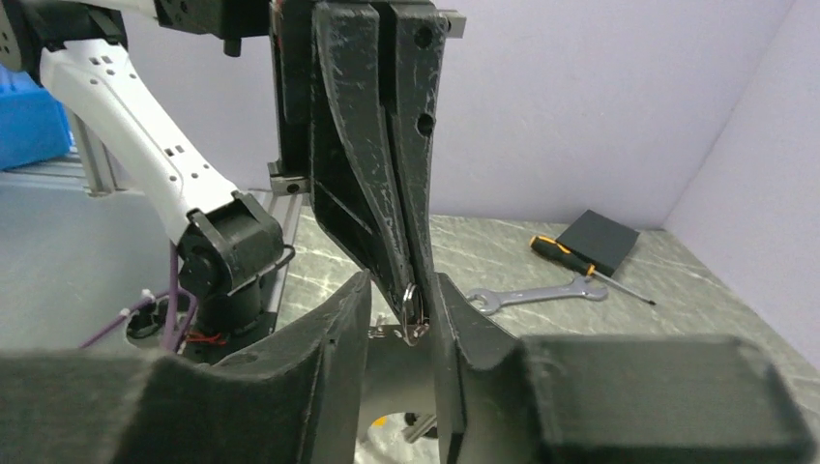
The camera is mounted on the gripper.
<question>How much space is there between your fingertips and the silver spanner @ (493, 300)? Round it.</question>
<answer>Approximately 43 cm</answer>
